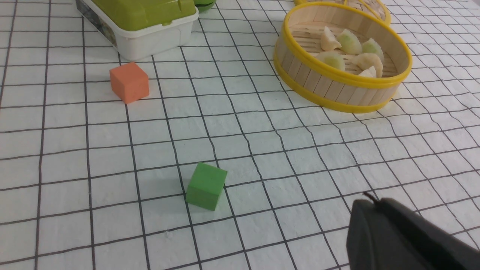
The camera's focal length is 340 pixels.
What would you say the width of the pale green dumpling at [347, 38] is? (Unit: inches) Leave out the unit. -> 1.3
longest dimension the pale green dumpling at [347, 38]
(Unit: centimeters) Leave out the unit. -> 5.0
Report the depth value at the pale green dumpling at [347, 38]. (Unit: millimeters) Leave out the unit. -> 610
